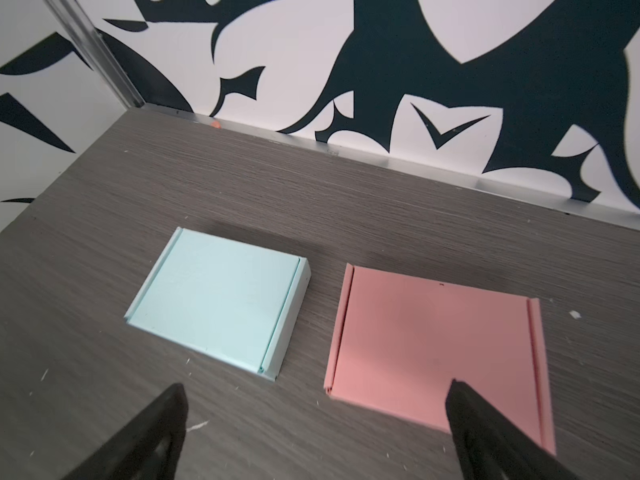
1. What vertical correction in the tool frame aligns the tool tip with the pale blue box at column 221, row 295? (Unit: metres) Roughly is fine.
0.07 metres down
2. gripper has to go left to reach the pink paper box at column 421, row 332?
No
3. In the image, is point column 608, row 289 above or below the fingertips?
Above
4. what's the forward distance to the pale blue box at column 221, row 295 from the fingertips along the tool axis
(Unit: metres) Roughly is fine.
About 0.15 metres
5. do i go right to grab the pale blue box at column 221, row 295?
No
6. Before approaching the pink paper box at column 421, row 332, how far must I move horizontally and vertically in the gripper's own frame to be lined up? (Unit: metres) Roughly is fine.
0.08 metres right, 0.07 metres down
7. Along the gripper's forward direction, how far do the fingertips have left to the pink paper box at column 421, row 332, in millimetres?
About 100 millimetres
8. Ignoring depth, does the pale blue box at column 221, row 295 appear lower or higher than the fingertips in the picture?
Higher
